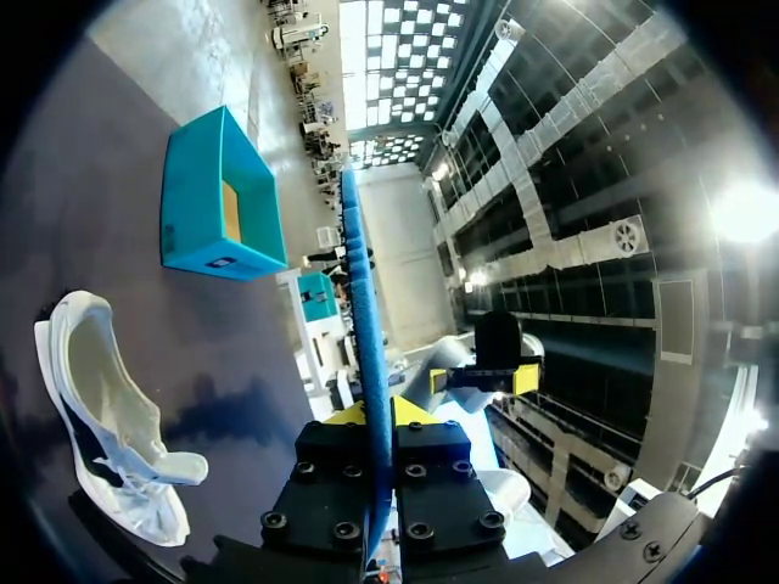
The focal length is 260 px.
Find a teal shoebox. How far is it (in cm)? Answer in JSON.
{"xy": [318, 295], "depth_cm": 152.5}
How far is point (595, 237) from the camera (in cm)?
380.8
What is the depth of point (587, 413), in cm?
421.6
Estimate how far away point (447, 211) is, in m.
9.031
